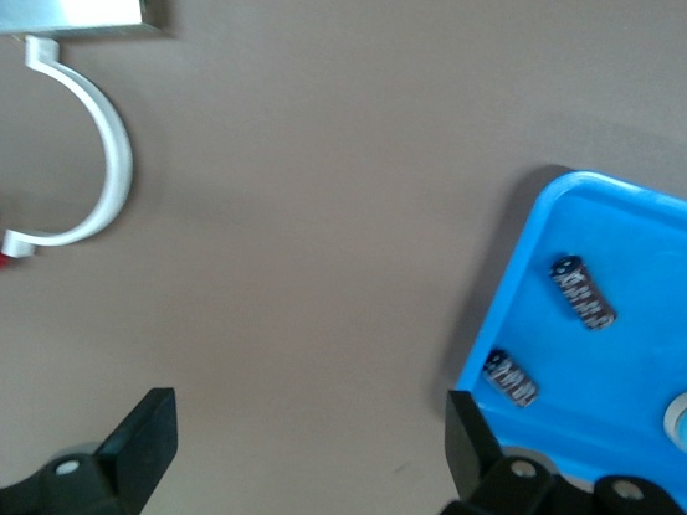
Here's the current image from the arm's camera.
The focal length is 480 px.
Q: If you tore the picture into two strips with a vertical tear separating the electrolytic capacitor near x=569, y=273 from the white curved strip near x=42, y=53, which strip would the electrolytic capacitor be on, the left or right strip?
A: right
Q: Would the centre of the photo get closer to the electrolytic capacitor if the electrolytic capacitor were nudged slightly leftward?
A: yes
Q: Which vertical line of a 3x3 composition grid lies closer to the white curved strip: left or right?
A: left
Q: Suppose the arm on whichever side of the frame is closer handles the tray near x=655, y=250. Is that the right-side arm?
A: yes
